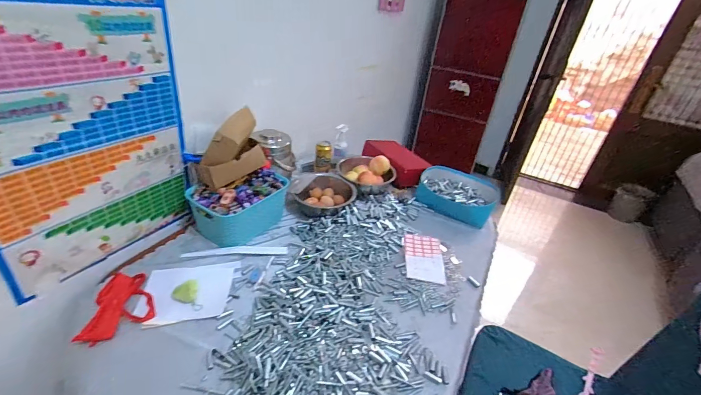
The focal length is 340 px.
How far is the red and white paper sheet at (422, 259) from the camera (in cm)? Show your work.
Endpoints: (425, 236), (425, 281)
Physical size ≈ 14.5 cm
Size in the image = 281 - 236 = 45 px
Distance from the camera = focal length * physical size / size in the image = 340 * 14.5 / 45 = 109.6 cm
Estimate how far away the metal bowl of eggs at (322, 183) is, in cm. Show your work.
Endpoints: (288, 194), (357, 192)
Physical size ≈ 24.8 cm
Size in the image = sqrt((357 - 288)^2 + (194 - 192)^2) = 69 px
Distance from the camera = focal length * physical size / size in the image = 340 * 24.8 / 69 = 122.2 cm
